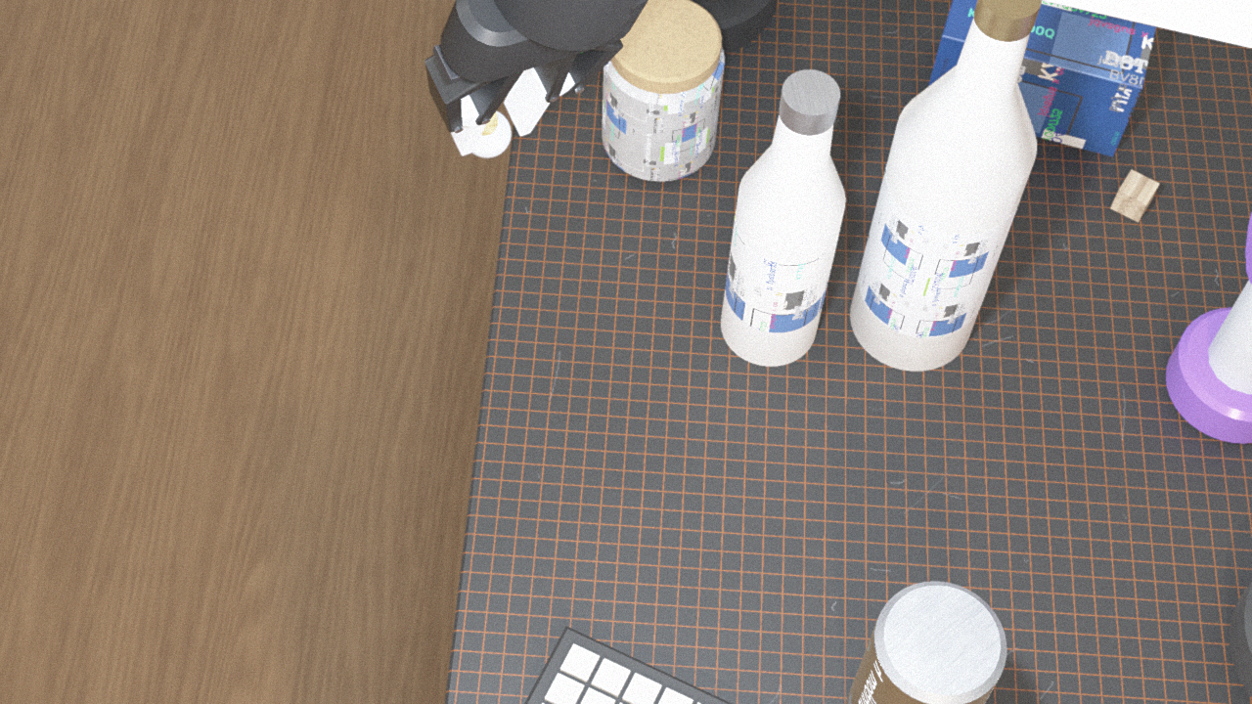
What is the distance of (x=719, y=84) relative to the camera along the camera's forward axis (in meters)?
1.134

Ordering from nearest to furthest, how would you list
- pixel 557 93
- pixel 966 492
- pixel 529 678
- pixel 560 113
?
pixel 557 93
pixel 529 678
pixel 966 492
pixel 560 113

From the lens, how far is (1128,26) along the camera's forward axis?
3.848ft

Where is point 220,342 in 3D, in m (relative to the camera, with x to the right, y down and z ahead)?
(-0.488, -0.011, 2.192)

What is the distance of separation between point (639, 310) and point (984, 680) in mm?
352

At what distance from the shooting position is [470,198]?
230.9cm

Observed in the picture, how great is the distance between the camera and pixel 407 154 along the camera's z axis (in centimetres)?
234.1

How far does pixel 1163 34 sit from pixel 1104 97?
13.4 cm

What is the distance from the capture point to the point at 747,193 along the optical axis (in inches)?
39.63

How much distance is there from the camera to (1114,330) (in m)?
1.142

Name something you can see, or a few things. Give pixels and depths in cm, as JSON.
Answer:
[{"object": "jar", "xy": [664, 92], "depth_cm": 110.9}, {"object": "bottle", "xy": [948, 198], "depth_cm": 96.8}]

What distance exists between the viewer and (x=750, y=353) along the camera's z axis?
43.88 inches

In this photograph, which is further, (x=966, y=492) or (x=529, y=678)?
(x=966, y=492)

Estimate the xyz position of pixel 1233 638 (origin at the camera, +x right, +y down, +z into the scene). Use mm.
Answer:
(343, 161, 1027)

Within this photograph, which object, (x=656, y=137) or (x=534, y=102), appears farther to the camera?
(x=656, y=137)

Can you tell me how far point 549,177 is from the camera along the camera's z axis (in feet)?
3.904

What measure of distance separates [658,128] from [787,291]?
0.155 metres

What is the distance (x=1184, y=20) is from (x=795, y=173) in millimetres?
351
